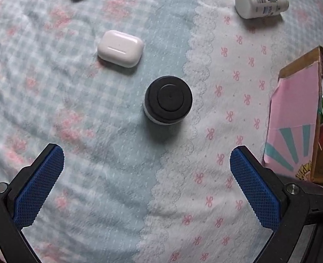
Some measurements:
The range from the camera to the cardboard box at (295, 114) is 0.22 m.
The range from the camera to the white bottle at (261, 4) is 0.24 m.
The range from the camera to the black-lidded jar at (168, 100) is 0.21 m.
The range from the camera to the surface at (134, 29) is 0.25 m.
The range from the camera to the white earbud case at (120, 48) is 0.23 m.
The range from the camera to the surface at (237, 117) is 0.27 m.
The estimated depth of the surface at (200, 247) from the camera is 0.25 m.
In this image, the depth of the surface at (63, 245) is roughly 0.22 m.
